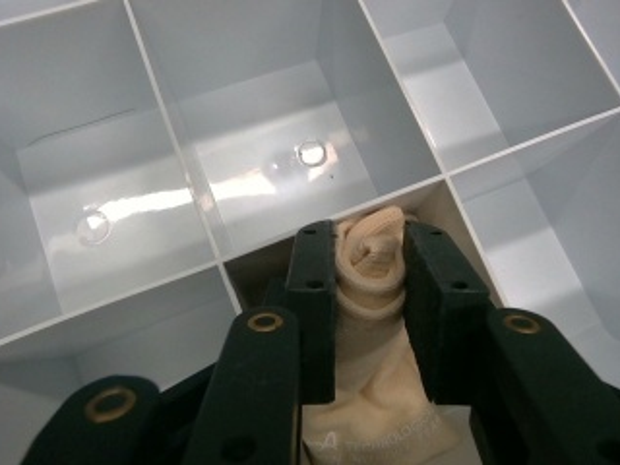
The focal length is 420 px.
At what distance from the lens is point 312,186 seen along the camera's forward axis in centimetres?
16.3

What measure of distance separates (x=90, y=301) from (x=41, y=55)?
8.0cm

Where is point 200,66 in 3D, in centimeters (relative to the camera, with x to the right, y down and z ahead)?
(-4.0, -6.0, 15.4)

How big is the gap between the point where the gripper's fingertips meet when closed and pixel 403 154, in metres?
0.038

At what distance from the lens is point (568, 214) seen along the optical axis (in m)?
0.153

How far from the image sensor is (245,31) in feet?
0.476

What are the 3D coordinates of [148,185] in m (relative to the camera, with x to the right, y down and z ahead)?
(-0.060, -0.018, 0.160)

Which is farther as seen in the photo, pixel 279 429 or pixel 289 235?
pixel 289 235

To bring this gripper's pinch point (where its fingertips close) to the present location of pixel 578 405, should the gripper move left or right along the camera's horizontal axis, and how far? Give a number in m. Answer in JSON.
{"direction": "right", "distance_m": 0.018}

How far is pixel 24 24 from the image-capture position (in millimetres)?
114

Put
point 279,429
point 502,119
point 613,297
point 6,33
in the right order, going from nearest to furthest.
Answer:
point 279,429, point 6,33, point 613,297, point 502,119

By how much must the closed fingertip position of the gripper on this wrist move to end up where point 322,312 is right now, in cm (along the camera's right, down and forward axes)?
(-1.2, 0.6, -4.1)

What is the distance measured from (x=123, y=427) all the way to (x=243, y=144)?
0.128 meters

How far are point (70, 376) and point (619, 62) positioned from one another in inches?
9.55

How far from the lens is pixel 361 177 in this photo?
0.541ft

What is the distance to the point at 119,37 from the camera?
0.129 metres

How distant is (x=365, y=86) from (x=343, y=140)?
0.033 m

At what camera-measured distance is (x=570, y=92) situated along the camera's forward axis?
133 mm

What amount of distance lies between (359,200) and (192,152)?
0.212ft

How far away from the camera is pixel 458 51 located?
0.181 metres

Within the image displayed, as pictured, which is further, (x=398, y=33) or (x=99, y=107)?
(x=398, y=33)

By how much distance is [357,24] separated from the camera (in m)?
0.125

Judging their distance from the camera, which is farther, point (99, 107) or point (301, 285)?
point (99, 107)

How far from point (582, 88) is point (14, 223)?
0.188m

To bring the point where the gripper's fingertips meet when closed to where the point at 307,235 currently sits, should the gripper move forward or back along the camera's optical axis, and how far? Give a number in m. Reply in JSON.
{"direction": "back", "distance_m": 0.023}

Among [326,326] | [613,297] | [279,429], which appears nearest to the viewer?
[279,429]

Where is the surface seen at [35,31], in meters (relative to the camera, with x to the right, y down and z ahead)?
(-0.075, -0.055, 0.117)
